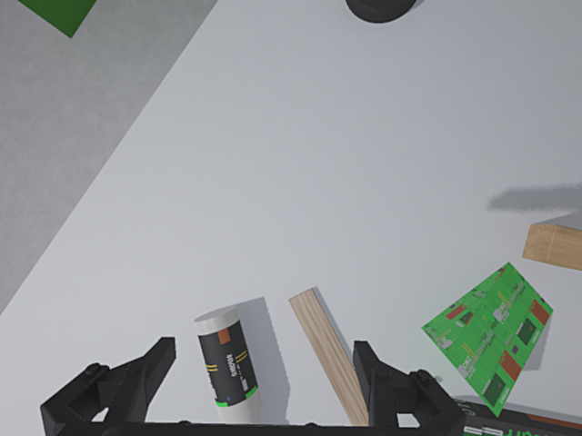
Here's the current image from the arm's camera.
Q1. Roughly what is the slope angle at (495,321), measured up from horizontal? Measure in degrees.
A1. 30

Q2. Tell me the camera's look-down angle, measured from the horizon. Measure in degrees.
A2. 82

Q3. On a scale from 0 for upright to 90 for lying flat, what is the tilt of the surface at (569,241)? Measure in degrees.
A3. 90

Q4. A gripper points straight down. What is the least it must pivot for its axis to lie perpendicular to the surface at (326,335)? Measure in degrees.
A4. 0

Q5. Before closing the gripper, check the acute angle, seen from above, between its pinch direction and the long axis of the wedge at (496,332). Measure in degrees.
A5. 41

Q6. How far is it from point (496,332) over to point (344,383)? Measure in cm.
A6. 17

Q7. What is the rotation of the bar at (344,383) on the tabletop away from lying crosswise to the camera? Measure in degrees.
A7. 62

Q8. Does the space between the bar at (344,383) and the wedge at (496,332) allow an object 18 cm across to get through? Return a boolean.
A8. false

